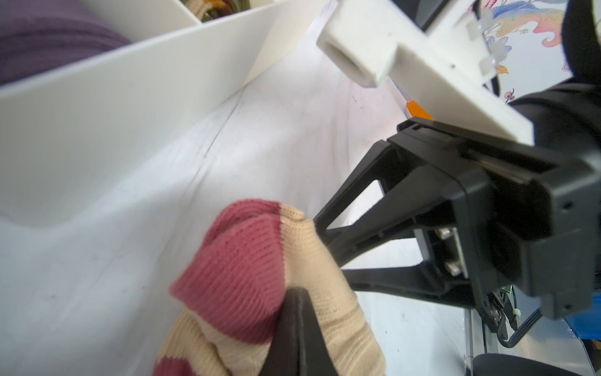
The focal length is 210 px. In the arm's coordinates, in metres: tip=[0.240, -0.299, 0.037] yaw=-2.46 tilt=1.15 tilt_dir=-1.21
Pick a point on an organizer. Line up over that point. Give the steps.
Organizer: at (92, 115)
Spot straight below the gripper: (262, 310)
Error right in the image ≈ -0.085 m
Error up in the image ≈ 0.038 m
Image right, in the arm's axes = (cos(yaw), sin(yaw)) = (cos(-2.46), sin(-2.46)) = (-0.777, -0.630)
Image up, in the arm's axes = (-sin(yaw), cos(yaw)) = (0.630, -0.777)
Move = error right × image right + error up × image up = -0.085 × (-0.777, -0.630) + 0.038 × (0.630, -0.777) = (0.090, 0.024) m
New position = tip + move = (0.240, -0.299) + (0.090, 0.024) = (0.330, -0.275) m
Distance to move = √(0.090² + 0.024²) = 0.093 m
Lined up before moving (within 0.02 m)? 0.093 ≥ 0.02, so no
